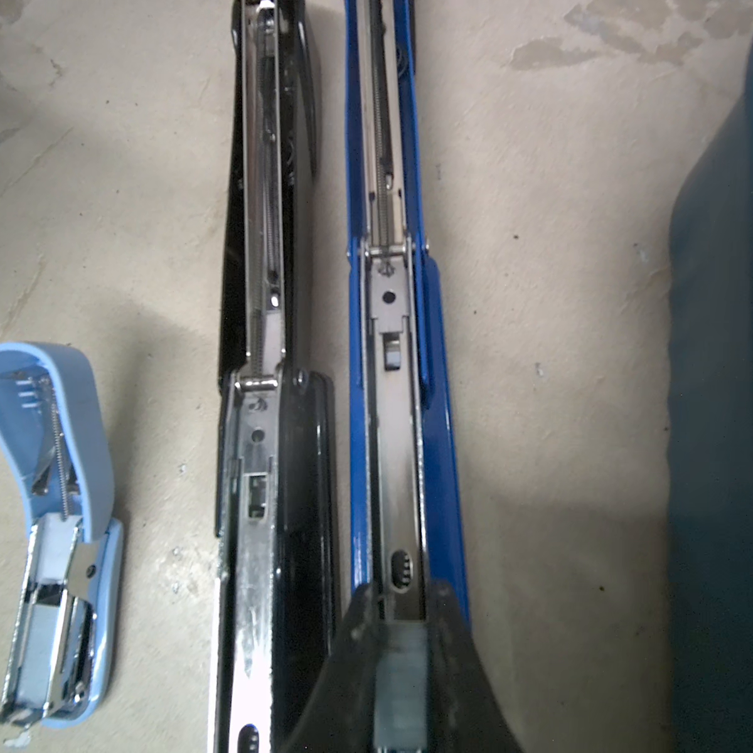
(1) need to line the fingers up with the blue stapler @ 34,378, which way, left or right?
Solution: Left
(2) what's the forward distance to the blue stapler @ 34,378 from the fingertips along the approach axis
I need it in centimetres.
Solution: 5.1 centimetres
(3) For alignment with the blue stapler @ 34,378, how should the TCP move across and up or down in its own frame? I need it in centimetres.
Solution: Left 10.7 centimetres, up 2.9 centimetres
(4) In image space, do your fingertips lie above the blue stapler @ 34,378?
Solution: No
